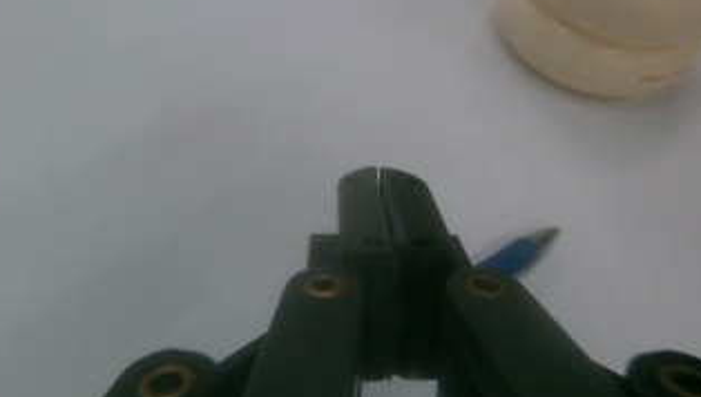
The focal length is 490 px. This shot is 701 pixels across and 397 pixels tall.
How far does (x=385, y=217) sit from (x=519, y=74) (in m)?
0.194

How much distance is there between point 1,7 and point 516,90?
10.45 inches

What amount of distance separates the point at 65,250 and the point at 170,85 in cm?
8.8

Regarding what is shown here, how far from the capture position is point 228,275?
0.588ft

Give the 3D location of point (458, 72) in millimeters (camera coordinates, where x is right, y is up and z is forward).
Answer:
(55, 64, 246)

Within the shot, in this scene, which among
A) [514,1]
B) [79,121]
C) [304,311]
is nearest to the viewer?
[304,311]

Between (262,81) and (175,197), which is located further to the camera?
(262,81)

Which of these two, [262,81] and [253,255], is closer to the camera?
[253,255]

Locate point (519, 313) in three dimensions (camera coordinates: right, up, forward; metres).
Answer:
(0.023, -0.015, 0.067)

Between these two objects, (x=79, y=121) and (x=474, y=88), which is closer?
(x=79, y=121)

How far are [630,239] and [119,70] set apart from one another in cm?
24.0

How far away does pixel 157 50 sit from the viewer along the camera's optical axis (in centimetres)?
23.2

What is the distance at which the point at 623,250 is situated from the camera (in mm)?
204

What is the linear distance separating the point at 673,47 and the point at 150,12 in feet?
0.826

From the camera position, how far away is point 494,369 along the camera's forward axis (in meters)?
0.058

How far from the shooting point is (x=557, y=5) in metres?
0.218

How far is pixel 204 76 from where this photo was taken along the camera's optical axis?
22.7cm

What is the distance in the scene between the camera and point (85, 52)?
8.90 inches

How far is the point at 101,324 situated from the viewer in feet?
0.541

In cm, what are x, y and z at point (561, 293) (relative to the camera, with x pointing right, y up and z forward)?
(8.1, -3.6, 19.1)

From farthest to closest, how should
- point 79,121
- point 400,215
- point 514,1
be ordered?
point 514,1, point 79,121, point 400,215

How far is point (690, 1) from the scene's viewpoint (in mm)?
194

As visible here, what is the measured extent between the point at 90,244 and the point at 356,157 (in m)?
0.112
